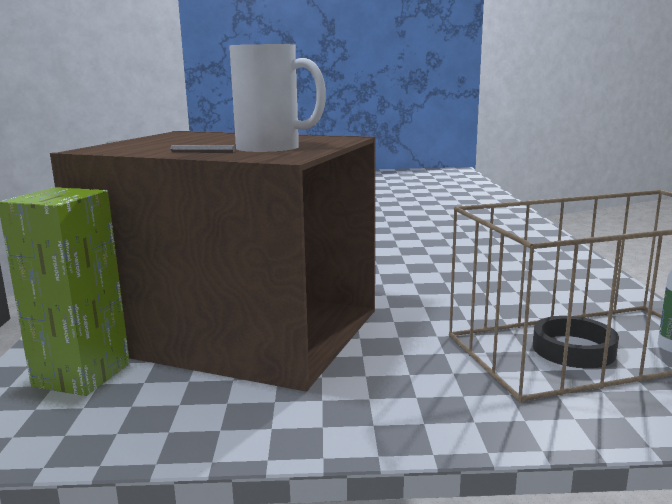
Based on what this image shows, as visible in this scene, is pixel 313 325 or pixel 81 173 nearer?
pixel 81 173

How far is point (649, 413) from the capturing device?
0.606 meters

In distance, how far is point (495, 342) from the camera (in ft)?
2.185

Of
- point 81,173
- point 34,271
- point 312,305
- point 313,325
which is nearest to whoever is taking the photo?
point 34,271

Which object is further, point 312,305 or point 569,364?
point 312,305

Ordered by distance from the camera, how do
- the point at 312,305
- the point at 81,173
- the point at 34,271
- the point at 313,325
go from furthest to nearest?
the point at 312,305
the point at 313,325
the point at 81,173
the point at 34,271

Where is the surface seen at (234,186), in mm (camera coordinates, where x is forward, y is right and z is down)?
(618, -101, -65)

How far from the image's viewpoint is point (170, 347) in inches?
27.90

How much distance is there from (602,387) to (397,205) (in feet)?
2.895

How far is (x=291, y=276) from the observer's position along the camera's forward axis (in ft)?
2.043

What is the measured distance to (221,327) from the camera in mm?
674

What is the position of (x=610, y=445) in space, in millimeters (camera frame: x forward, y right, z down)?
(557, 247, 174)

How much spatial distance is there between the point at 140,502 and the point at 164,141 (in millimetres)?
438

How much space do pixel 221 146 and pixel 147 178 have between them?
0.085 m

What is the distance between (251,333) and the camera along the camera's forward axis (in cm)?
66.1

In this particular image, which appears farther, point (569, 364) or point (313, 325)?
point (313, 325)

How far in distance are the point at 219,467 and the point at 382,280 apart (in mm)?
500

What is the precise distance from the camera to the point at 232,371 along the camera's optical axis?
685 millimetres

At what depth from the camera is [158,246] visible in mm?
674

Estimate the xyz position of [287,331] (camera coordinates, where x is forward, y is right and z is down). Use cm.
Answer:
(64.3, -5.0, 8.2)

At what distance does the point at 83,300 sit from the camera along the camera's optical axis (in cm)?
64.0

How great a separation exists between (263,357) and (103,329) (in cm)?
17.7
